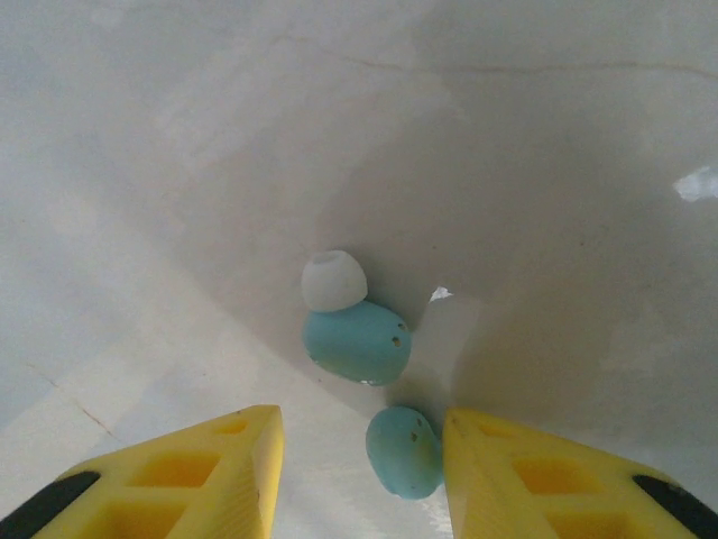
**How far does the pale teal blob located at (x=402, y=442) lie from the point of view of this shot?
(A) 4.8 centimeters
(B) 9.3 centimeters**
(B)

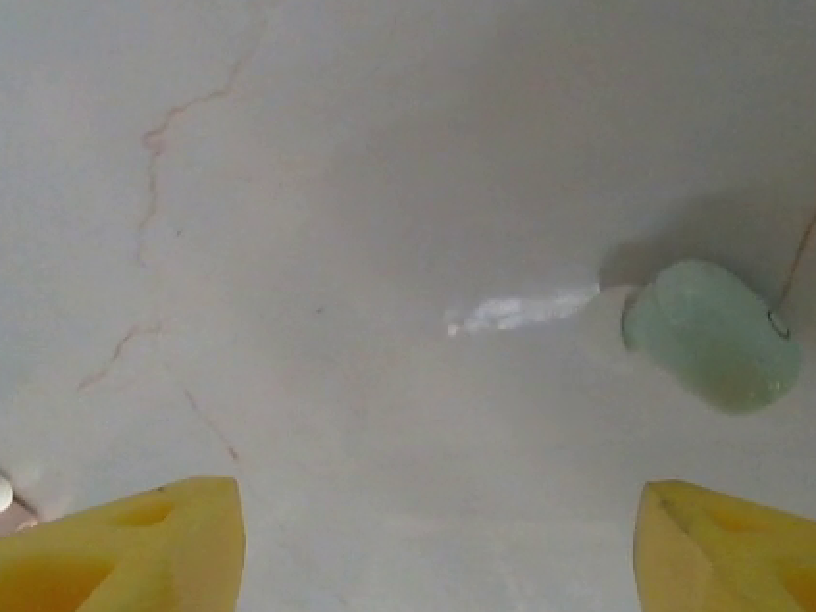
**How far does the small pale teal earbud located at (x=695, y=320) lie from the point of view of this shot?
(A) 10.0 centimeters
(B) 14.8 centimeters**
(A)

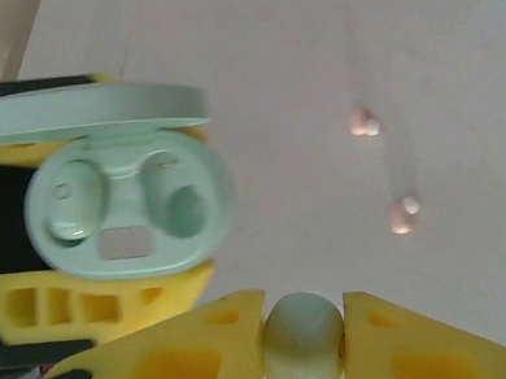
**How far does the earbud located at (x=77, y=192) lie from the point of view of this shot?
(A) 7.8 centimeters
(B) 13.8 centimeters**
(B)

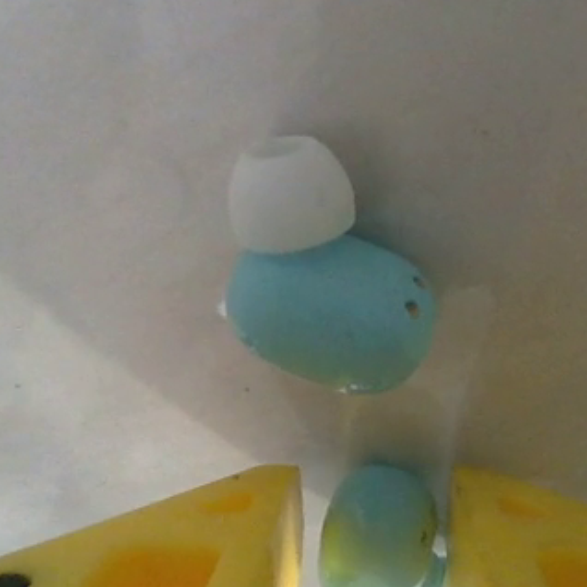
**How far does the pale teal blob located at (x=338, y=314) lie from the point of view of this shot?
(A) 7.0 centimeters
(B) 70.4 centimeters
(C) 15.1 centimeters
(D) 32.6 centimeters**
(A)

